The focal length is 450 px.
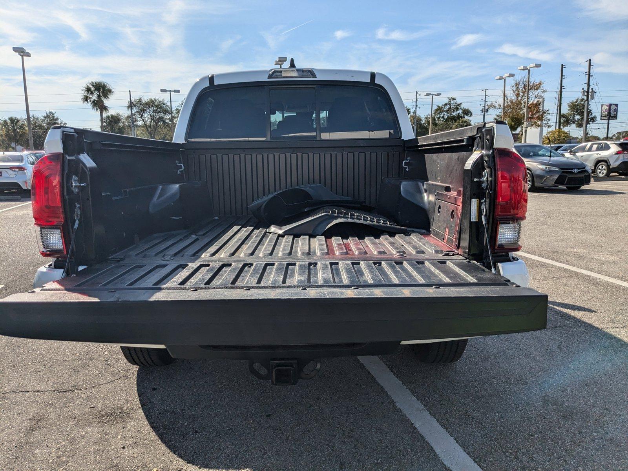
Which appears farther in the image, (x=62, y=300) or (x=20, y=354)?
(x=20, y=354)

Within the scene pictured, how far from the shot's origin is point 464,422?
2.59m

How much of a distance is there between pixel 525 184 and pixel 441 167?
69 centimetres

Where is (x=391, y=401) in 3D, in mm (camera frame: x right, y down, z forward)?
(486, 1048, 2818)

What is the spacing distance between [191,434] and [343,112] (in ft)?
10.1

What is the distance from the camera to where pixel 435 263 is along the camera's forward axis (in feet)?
8.25

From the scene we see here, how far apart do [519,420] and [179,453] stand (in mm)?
1922

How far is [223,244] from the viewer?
3.05 m

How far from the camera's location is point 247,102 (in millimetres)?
4316

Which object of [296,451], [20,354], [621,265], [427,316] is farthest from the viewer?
[621,265]

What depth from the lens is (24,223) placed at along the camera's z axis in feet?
34.9

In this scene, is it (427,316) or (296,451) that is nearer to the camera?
(427,316)

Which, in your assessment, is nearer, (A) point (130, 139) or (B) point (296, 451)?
(B) point (296, 451)

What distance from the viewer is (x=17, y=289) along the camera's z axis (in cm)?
518

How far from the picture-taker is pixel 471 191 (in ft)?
8.20

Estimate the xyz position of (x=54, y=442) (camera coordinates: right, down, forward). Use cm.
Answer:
(-141, 112, 242)

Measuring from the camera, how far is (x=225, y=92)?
4305 millimetres

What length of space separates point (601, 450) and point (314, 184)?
2.78 metres

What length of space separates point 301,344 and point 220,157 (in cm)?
262

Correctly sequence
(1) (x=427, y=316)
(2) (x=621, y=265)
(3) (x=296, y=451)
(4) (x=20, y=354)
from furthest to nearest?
(2) (x=621, y=265) > (4) (x=20, y=354) > (3) (x=296, y=451) > (1) (x=427, y=316)

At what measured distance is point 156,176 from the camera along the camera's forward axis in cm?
351

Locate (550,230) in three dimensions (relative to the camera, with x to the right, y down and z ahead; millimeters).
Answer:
(4587, -88, 8688)

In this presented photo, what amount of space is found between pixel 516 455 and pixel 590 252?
5.64 m
